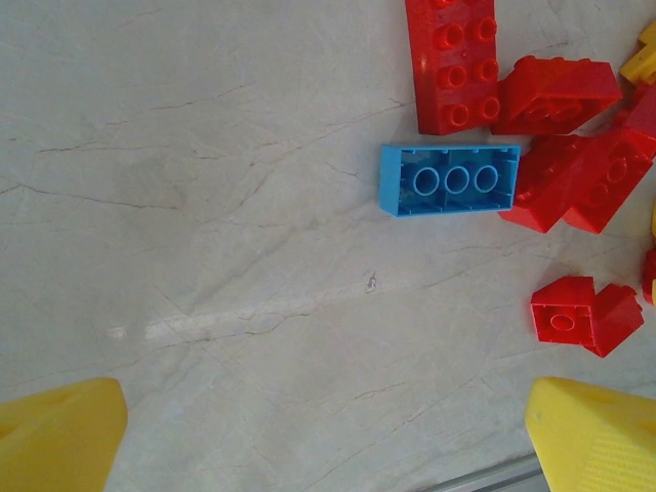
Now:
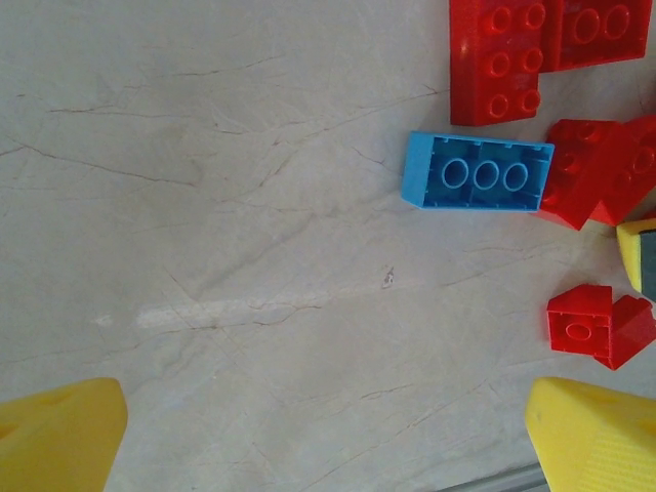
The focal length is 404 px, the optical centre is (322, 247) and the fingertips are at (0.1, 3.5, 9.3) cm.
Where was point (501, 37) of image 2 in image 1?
[456, 51]
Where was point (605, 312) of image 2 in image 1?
[586, 302]
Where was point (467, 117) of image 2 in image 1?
[433, 127]
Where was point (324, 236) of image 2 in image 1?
[305, 247]
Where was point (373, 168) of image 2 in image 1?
[347, 180]
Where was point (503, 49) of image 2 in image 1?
[459, 62]
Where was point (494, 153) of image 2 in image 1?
[464, 158]
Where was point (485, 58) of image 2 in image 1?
[442, 72]
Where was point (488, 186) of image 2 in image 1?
[460, 190]
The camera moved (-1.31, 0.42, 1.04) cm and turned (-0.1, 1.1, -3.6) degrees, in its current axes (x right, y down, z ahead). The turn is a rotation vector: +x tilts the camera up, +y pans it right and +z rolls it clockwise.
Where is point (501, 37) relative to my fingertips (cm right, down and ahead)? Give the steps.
Same point in image 1: (456, 51)
Lens distortion: small
With the camera's turn undone = (456, 51) rotated by (0.1, -1.1, 3.6) degrees = (460, 60)
Parallax in x = 460 - 501 = -41 px
Pixels from centre = 460 - 322 = 138 px
Depth = (focal length * move right - pixels from centre * move ahead) / parallax = (404 * (-1.31) - 138 * 1.04) / (-41) = (-529.24 - 143.52) / (-41) = -672.76 / (-41) = 16.4 cm
Right of the camera: about 7.4 cm
Down from the camera: about -8.6 cm
Offset = (right, down, depth) - fingertips = (7.4, -8.6, 16.4) - (0.1, 3.5, 9.3) = (7.3, -12.1, 7.1) cm
Between the fingers? no
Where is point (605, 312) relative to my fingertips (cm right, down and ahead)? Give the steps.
Same point in image 1: (586, 302)
Lens distortion: small
With the camera's turn undone = (586, 302) rotated by (0.1, -1.1, 3.6) degrees = (571, 317)
Parallax in x = 571 - 605 = -34 px
Pixels from centre = 571 - 322 = 249 px
Depth = (focal length * move right - pixels from centre * move ahead) / parallax = (404 * (-1.31) - 249 * 1.04) / (-34) = (-529.24 - 258.96) / (-34) = -788.2 / (-34) = 23.2 cm
Right of the camera: about 16.5 cm
Down from the camera: about 3.8 cm
Offset = (right, down, depth) - fingertips = (16.5, 3.8, 23.2) - (0.1, 3.5, 9.3) = (16.4, 0.3, 13.9) cm
Between the fingers? no
